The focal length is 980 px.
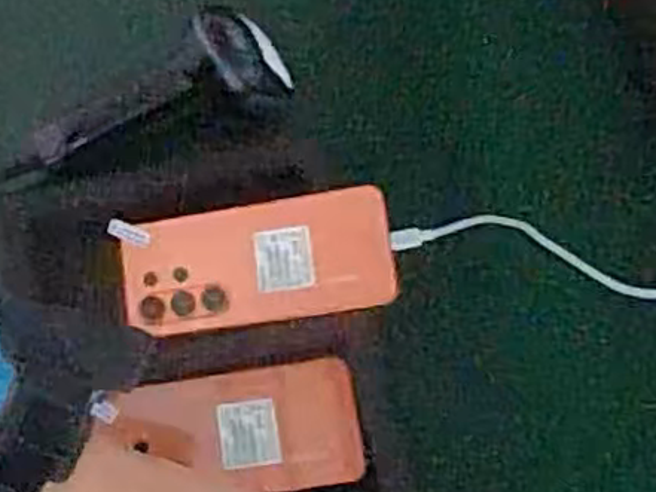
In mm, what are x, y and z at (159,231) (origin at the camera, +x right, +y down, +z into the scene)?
(-108, -9, 622)

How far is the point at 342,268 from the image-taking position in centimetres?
60.3

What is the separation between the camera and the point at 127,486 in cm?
40.6

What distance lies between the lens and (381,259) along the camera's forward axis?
60.1cm

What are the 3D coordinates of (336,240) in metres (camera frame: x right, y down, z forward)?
(0.004, -0.003, 0.607)

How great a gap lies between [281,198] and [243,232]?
33 mm

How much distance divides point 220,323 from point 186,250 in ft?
0.17

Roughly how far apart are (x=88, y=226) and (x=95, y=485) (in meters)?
0.26

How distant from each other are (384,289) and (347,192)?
0.07 meters

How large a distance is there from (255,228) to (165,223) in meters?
0.06

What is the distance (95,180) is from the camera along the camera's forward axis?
0.63m

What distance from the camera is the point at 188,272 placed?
610 millimetres

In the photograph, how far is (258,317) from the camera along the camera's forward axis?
0.60m

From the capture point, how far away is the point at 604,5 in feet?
2.34

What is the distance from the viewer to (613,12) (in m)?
0.71

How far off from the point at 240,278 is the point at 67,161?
140 mm

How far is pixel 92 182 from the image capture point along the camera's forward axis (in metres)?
0.63

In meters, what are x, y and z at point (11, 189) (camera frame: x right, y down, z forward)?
(-0.207, -0.037, 0.624)
